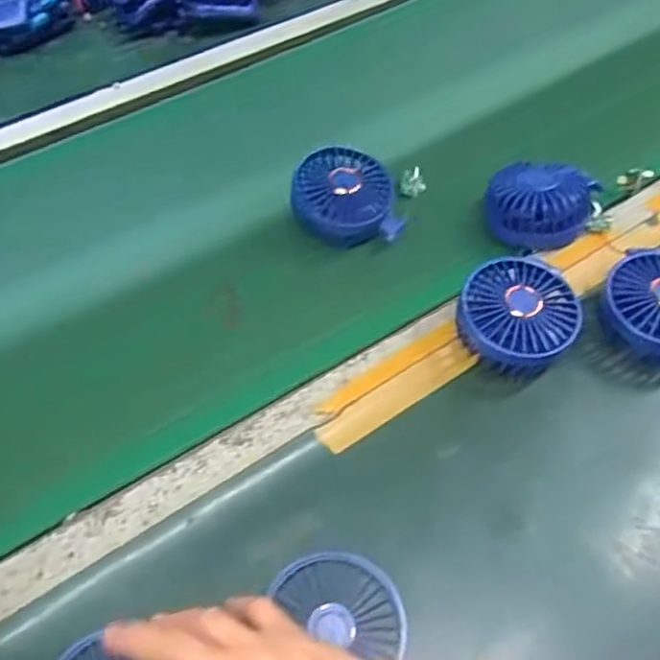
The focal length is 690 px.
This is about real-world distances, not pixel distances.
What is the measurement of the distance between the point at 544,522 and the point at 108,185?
1.909ft

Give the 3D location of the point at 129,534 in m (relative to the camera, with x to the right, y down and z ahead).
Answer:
(-0.132, 0.135, 0.457)

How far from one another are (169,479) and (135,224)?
0.405m

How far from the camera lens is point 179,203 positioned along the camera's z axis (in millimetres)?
799

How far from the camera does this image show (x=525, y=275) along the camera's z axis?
521 millimetres

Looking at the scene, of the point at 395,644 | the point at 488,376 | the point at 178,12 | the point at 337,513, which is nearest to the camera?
the point at 395,644

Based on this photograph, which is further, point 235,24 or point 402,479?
point 235,24

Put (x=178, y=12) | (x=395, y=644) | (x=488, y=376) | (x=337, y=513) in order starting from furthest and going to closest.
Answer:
(x=178, y=12) > (x=488, y=376) > (x=337, y=513) > (x=395, y=644)

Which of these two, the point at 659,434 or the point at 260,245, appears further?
the point at 260,245

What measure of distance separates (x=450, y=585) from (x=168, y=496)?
0.197m

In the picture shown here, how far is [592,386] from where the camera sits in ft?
1.693

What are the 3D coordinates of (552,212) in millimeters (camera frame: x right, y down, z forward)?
(183, -97, 574)

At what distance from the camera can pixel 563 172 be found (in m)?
0.580

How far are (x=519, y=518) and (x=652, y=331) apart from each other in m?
0.166

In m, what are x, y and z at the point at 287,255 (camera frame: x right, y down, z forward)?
(-0.049, -0.085, 0.799)

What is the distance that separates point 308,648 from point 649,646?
0.722ft

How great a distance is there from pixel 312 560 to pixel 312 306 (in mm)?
402

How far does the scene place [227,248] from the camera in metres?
0.808

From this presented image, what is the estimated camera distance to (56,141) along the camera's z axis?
0.759 metres

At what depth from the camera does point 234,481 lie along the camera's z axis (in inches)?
18.81

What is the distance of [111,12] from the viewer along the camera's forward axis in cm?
81.9

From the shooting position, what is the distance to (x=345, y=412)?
0.507m
